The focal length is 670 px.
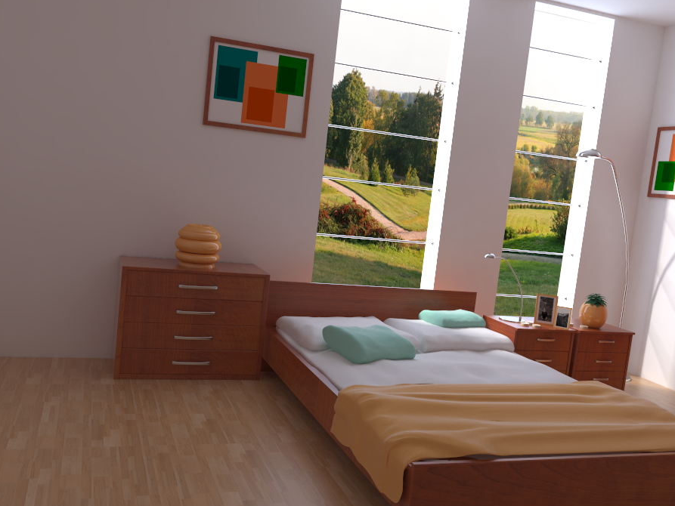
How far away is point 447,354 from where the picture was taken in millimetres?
3667

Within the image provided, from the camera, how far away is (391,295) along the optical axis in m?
4.27

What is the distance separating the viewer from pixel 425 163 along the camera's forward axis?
6.72m

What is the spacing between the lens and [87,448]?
269cm

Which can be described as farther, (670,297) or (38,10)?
(670,297)

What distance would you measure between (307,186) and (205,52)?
1015 millimetres

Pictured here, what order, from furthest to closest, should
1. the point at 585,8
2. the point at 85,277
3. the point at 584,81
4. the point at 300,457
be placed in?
the point at 584,81, the point at 585,8, the point at 85,277, the point at 300,457

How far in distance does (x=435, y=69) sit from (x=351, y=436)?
189 inches

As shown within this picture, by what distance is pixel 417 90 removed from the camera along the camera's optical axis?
662cm

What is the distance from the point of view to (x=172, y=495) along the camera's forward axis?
239cm

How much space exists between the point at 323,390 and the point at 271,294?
1.10m

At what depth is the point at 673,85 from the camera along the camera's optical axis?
494 cm

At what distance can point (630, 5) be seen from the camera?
462 centimetres

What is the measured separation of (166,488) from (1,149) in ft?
7.26

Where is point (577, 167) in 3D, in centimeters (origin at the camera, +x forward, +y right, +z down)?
(515, 182, -65)

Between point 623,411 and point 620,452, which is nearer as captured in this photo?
point 620,452

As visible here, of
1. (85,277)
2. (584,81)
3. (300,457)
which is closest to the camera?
(300,457)

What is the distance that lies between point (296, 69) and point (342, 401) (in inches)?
87.6

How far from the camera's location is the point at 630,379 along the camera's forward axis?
4911 mm

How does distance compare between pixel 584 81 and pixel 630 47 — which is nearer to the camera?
pixel 630 47

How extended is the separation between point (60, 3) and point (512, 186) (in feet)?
15.3

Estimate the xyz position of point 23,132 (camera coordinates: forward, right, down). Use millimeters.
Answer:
(3643, -1728, -664)

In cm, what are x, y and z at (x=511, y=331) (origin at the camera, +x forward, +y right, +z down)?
(413, 106, 48)
